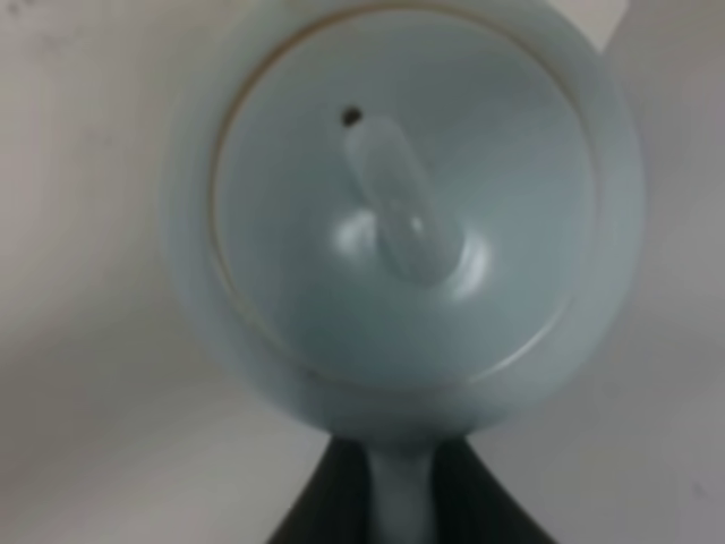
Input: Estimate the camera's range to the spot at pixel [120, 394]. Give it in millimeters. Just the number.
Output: 214
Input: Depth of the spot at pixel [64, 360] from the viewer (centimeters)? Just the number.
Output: 19.4
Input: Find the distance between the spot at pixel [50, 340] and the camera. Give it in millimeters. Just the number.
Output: 187
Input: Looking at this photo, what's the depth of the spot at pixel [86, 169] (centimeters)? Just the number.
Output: 16.6
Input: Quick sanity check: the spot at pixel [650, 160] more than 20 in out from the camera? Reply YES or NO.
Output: NO
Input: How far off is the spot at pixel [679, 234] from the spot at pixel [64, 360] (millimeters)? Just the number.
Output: 236
